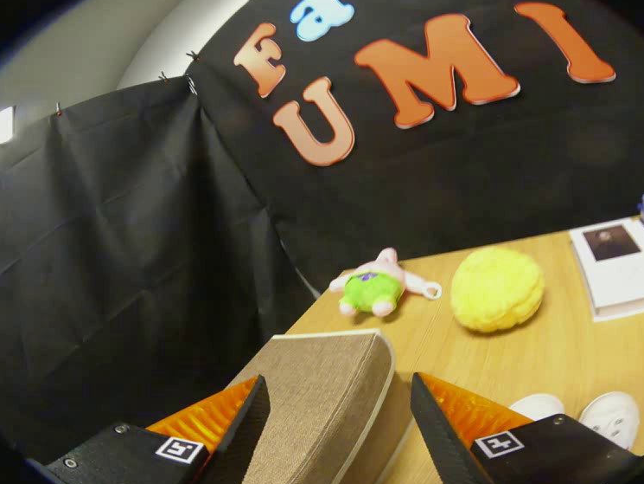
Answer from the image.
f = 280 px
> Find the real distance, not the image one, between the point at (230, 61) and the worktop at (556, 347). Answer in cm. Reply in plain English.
The point at (230, 61) and the worktop at (556, 347) are 144.7 cm apart.
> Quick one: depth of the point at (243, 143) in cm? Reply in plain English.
The point at (243, 143) lies at roughly 111.3 cm from the camera.
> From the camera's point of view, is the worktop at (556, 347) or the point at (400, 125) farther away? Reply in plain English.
Of the pair the point at (400, 125) and the worktop at (556, 347), the one farther out is the point at (400, 125).
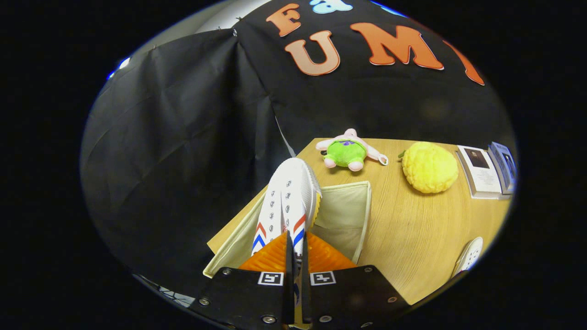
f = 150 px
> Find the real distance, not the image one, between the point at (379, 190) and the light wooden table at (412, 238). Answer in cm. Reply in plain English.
The point at (379, 190) and the light wooden table at (412, 238) are 18.9 cm apart.
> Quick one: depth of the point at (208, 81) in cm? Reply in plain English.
The point at (208, 81) lies at roughly 60.2 cm from the camera.
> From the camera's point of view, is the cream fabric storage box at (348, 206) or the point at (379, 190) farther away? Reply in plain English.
Of the pair the point at (379, 190) and the cream fabric storage box at (348, 206), the one farther out is the point at (379, 190).
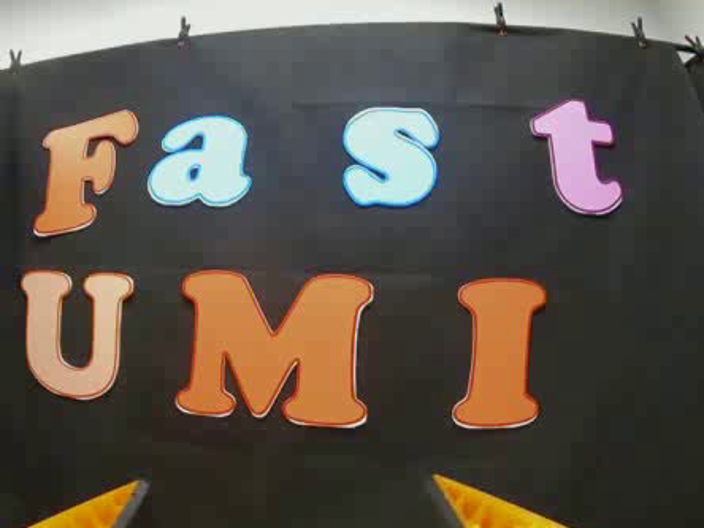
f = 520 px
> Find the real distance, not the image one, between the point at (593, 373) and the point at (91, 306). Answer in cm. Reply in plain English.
The point at (593, 373) and the point at (91, 306) are 100.8 cm apart.
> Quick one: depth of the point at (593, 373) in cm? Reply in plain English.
The point at (593, 373) lies at roughly 84.5 cm from the camera.
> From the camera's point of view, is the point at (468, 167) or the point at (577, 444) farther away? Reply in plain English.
Of the pair the point at (577, 444) and the point at (468, 167), the one farther out is the point at (468, 167).
